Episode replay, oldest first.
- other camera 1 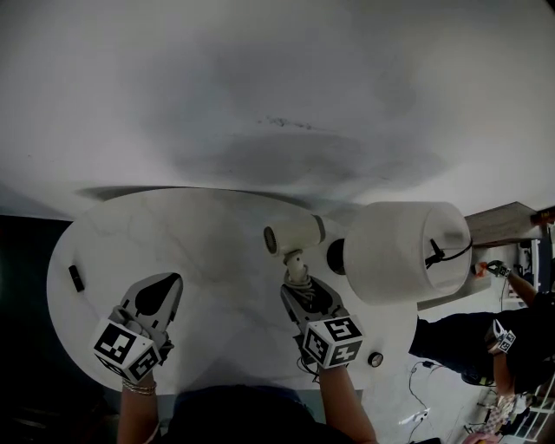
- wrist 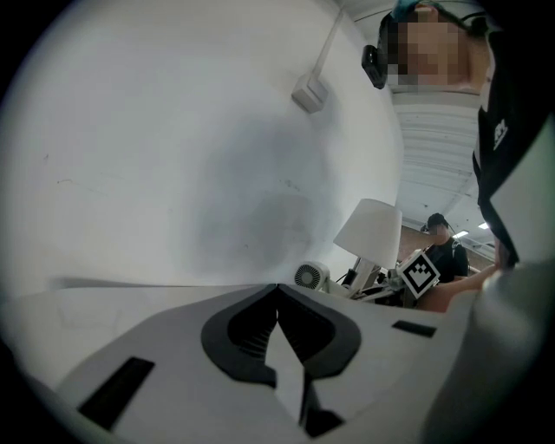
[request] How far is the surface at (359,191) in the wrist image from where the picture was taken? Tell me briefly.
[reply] Estimated at 62.0 centimeters.
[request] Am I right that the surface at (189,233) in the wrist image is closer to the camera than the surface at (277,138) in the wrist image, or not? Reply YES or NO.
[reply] YES
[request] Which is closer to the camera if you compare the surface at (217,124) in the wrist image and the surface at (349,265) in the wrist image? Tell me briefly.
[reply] Going with the surface at (217,124) in the wrist image.
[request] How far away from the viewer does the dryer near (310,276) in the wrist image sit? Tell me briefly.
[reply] 26.9 centimeters.
